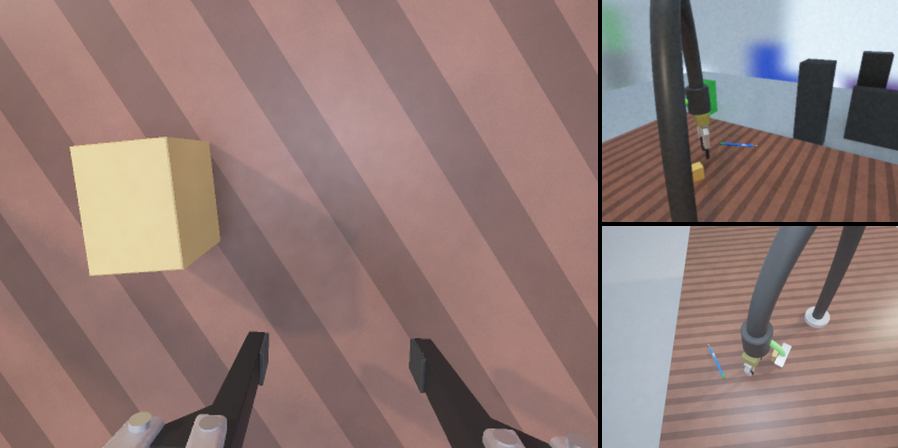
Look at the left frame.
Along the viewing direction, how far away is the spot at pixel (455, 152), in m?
0.141
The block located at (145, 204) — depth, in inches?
4.5
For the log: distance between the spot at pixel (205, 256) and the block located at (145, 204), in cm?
4.9
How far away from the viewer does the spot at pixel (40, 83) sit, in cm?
15.0
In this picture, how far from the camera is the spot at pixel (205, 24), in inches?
5.5
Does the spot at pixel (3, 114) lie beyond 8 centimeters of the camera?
Yes.
